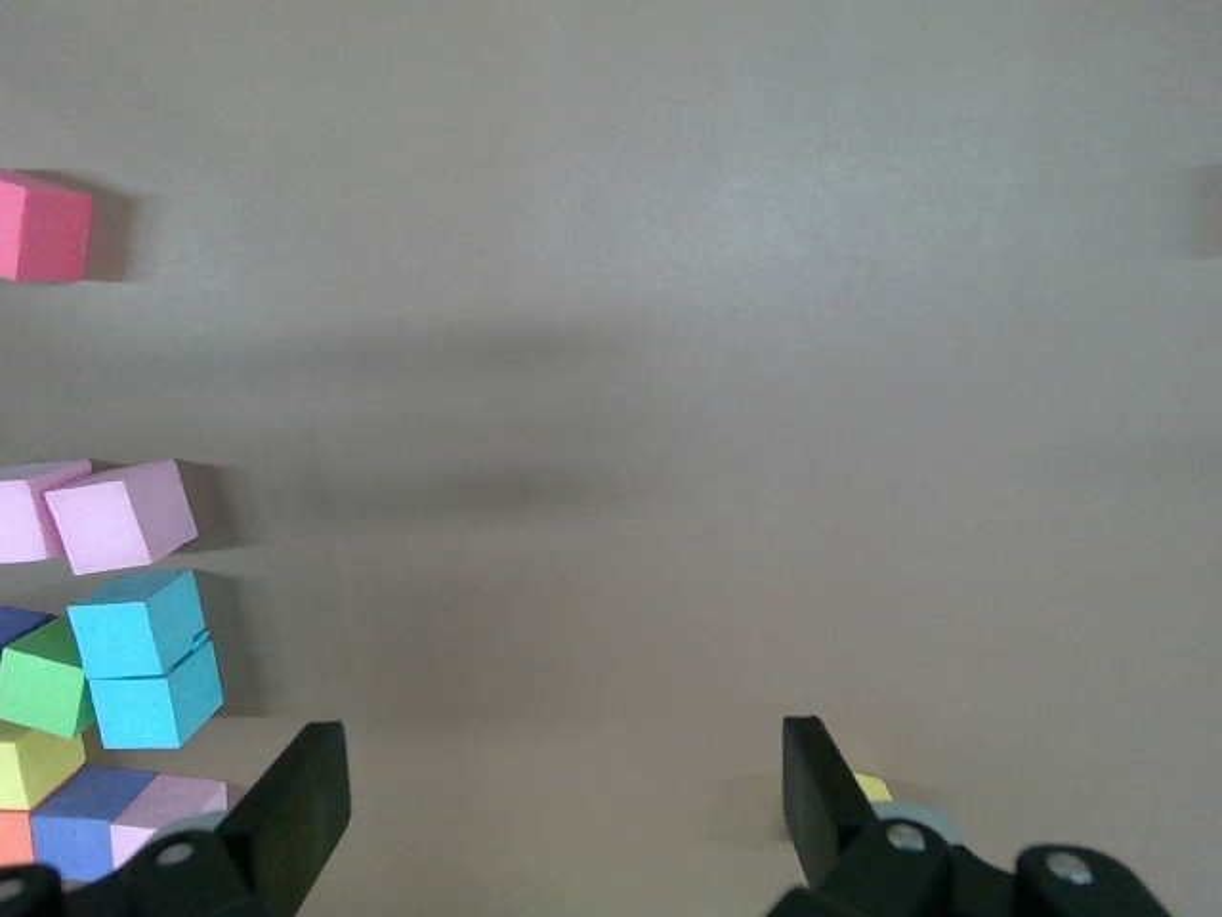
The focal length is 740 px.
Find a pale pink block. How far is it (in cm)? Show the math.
Position in the image: (27, 526)
Edge pixels: (45, 463), (45, 558)
Size in the image = 558 - 463 = 95 px
Actual size: about 6.9 cm
Distance = focal length * actual size / size in the image = 740 * 6.9 / 95 = 53.7 cm
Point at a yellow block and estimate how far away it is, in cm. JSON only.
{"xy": [35, 759], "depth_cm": 57.3}
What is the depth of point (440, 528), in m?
0.567
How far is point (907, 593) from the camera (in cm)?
56.5
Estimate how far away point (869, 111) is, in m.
0.485
